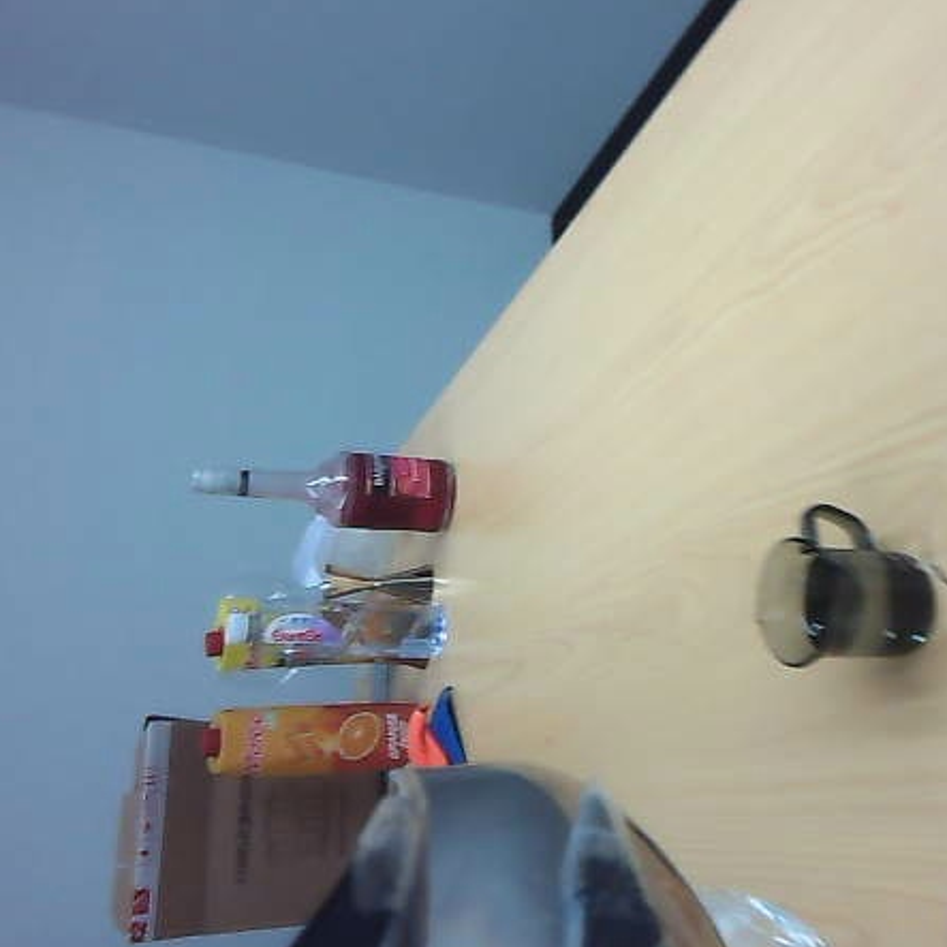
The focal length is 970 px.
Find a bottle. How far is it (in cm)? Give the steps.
Pixel: (373, 492)
Edge pixels: (193, 480), (453, 496)
Size in the image = √((453 - 193)² + (496 - 480)²) = 260 px
True size ≈ 29.0 cm
Distance = focal length · true size / size in the image = 970 · 29.0 / 260 = 108.2 cm
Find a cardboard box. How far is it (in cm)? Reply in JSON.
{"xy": [221, 851], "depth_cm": 121.9}
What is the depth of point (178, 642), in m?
2.142
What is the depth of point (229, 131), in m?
2.548
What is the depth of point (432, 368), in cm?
266.2
